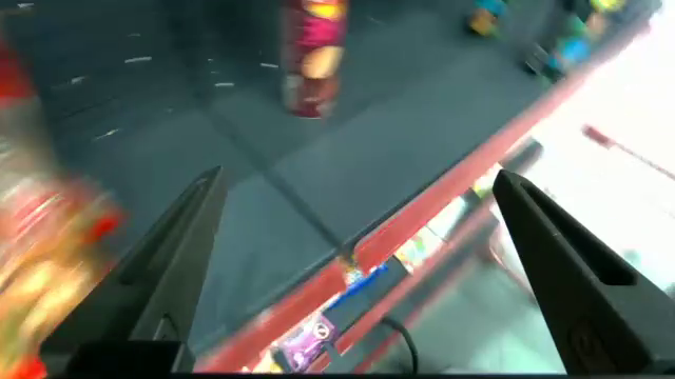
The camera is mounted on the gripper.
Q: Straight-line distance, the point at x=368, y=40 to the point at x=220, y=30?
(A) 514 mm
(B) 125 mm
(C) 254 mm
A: C
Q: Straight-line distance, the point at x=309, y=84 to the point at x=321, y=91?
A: 20 mm
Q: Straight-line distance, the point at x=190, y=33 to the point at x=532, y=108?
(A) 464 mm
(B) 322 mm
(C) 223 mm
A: A
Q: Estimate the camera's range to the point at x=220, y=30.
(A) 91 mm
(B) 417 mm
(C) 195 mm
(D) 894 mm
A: B
